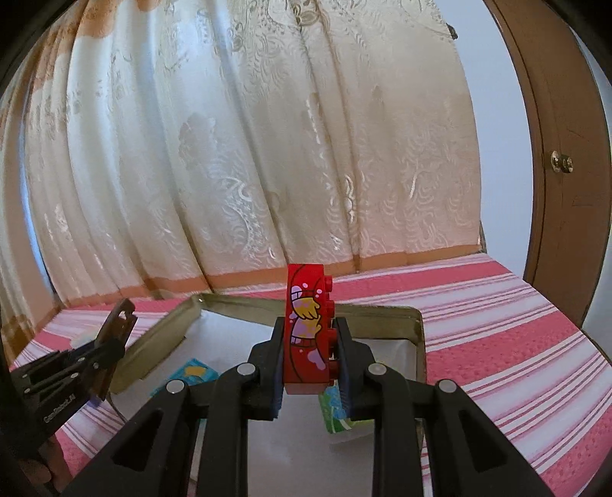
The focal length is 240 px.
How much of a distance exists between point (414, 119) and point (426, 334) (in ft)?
0.961

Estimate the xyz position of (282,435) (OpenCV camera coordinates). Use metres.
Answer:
(-0.021, 0.137, 0.150)

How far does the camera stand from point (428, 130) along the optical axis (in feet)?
0.902

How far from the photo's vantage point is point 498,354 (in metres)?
0.172

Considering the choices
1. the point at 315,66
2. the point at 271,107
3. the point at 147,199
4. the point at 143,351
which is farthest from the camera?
the point at 147,199

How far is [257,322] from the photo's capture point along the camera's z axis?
11.35 inches

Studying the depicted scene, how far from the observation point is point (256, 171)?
32.1 centimetres

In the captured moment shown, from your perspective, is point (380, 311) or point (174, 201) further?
point (174, 201)

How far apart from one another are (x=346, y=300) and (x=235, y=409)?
0.943 feet

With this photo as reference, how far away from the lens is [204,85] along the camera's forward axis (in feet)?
0.816

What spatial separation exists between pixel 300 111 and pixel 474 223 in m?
0.350

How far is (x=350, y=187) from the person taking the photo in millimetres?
329

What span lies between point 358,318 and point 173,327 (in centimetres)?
23.3

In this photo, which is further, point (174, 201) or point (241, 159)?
point (174, 201)

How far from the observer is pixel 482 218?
1.280 feet

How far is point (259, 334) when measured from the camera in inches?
10.79

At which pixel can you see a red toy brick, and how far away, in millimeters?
(308, 325), 101 millimeters

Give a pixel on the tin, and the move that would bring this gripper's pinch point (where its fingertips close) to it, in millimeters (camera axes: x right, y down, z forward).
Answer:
(383, 312), offset (71, 11, 88)

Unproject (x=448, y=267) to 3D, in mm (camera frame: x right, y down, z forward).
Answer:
(242, 7, 357)
